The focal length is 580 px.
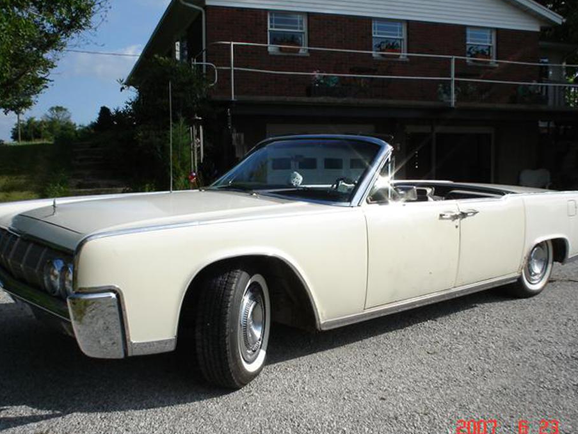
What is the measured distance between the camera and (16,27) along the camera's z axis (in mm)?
9722

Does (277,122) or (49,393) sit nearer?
(49,393)

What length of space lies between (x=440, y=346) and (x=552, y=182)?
1504 centimetres

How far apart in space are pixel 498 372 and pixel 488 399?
1.50 feet

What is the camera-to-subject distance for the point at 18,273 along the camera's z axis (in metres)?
3.36

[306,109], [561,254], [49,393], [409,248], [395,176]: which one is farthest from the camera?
[395,176]

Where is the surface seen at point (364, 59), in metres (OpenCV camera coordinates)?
(2.08, -4.34, 15.91)

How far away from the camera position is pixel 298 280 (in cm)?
342

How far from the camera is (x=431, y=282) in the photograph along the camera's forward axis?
4160 mm

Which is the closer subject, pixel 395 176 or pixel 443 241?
pixel 443 241

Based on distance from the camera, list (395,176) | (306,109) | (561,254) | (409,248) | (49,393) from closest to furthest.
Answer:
1. (49,393)
2. (409,248)
3. (561,254)
4. (306,109)
5. (395,176)

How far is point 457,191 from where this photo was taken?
5.76 metres

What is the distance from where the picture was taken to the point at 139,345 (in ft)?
9.29

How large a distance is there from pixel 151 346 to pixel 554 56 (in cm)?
2258

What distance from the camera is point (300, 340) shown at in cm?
420

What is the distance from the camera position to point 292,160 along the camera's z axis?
4.40 meters

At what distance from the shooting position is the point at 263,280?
3404mm

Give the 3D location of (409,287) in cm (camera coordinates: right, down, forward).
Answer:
(84, 49, 400)

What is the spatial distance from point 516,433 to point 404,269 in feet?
4.46

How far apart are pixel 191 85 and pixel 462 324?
9130mm

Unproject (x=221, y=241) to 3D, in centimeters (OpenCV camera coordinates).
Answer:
(-36, 13, 309)

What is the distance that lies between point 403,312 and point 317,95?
33.6 feet

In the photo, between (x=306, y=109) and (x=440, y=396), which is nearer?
(x=440, y=396)
